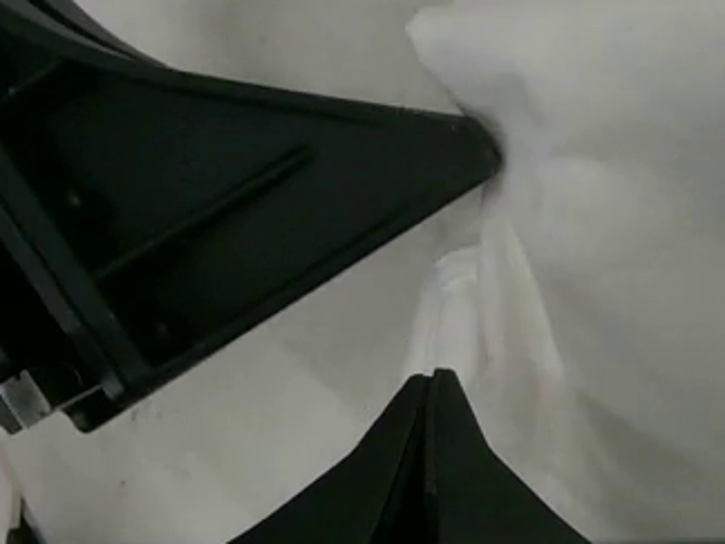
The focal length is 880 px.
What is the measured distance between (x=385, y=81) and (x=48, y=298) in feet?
0.375

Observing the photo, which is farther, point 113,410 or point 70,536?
point 70,536

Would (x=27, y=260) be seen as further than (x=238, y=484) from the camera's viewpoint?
No

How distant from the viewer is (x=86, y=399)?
0.175m

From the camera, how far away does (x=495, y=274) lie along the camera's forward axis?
0.670 ft

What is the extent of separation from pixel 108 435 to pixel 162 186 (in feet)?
0.872

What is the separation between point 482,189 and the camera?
209 millimetres

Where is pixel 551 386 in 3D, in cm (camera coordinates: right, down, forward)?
(4.2, 2.5, 19.2)

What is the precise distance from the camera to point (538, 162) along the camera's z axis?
19.2 cm

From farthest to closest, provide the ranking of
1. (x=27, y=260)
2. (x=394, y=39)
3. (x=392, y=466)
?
(x=394, y=39)
(x=27, y=260)
(x=392, y=466)

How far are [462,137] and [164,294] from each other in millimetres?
66

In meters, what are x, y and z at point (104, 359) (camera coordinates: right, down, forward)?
(-0.047, 0.016, 0.168)

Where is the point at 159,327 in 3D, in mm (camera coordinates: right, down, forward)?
(-39, 11, 176)

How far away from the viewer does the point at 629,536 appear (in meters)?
0.175

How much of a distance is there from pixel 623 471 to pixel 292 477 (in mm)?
134

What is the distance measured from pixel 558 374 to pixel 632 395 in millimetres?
21

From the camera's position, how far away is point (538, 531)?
0.263 ft

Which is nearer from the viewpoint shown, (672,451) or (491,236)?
(672,451)

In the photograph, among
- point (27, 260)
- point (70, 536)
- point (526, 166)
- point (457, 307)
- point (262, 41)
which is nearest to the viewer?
point (27, 260)

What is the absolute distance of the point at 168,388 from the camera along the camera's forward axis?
1.181 ft

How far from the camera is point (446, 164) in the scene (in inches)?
6.85

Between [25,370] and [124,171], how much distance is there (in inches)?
1.61

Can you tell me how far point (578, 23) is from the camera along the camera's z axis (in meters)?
0.180
